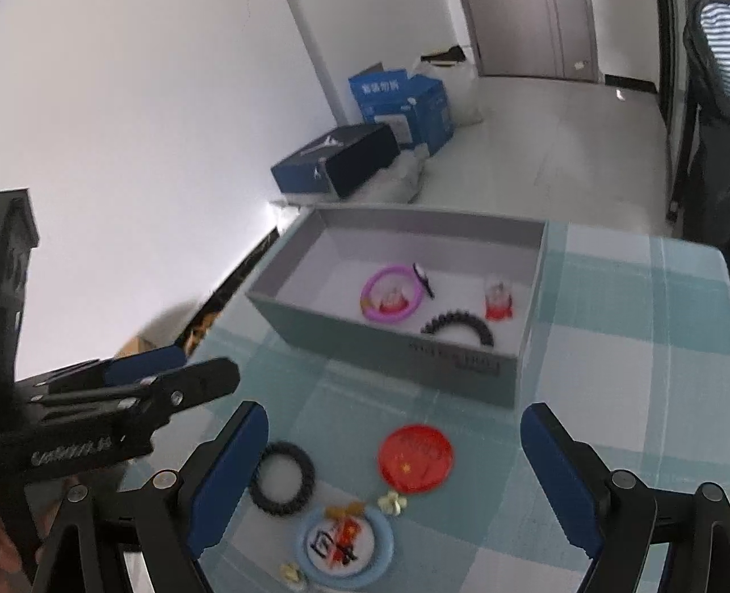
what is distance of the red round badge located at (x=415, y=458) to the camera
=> Roughly 17.9 centimeters.
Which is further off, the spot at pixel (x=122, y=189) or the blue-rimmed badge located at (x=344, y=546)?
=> Farther: the spot at pixel (x=122, y=189)
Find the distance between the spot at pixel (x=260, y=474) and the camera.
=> Depth: 20.8 centimeters.
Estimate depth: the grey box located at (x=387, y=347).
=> It's 18.9 centimeters away.
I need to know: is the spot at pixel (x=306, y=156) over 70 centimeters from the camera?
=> yes
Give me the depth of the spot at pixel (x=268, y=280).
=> About 24.8 centimeters from the camera.
